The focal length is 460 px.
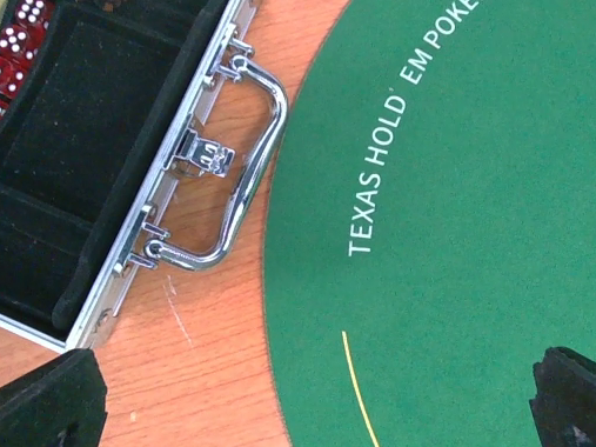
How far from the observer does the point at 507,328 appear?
219 millimetres

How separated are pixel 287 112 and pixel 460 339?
0.14m

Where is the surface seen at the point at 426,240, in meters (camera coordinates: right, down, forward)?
(0.063, 0.008, 0.226)

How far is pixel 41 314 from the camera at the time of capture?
0.20m

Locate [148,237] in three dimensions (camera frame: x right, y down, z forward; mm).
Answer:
(-67, 6, 209)

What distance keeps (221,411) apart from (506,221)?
0.17 m

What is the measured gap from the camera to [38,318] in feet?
0.67

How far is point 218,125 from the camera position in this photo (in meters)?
0.24

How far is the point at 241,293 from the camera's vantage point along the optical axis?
0.23 meters

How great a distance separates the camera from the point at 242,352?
22.4 cm

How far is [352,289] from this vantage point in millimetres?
224

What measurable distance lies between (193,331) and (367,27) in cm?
18.1

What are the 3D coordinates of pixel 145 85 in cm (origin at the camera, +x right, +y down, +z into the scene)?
(-7.9, -7.2, 23.7)

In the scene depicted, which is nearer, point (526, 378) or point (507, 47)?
point (526, 378)

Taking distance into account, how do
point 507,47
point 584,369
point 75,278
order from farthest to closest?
1. point 507,47
2. point 75,278
3. point 584,369

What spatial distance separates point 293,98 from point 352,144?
0.131ft

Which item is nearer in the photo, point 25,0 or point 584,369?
point 584,369

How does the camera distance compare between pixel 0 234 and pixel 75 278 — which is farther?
pixel 0 234

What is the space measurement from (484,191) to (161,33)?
18.3 centimetres

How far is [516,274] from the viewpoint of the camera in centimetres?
22.2

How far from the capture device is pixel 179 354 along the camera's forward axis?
22.6 centimetres

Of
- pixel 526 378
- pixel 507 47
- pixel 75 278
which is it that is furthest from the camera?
pixel 507 47

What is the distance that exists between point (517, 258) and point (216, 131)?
0.540ft
